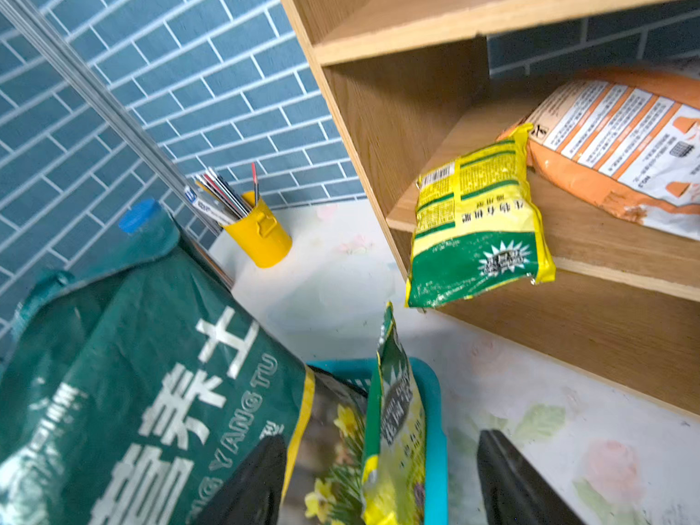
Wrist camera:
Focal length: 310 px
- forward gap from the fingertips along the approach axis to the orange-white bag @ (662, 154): 16.1 centimeters
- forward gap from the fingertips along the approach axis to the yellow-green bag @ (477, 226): 16.2 centimeters
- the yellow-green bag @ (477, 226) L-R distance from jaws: Right 7.8 centimeters
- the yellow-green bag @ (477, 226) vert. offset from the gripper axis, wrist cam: Up 0.8 centimeters
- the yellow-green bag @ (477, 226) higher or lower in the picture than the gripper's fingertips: Higher
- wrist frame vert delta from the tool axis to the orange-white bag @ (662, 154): Up 5.8 centimeters
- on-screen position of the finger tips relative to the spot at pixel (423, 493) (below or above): Above
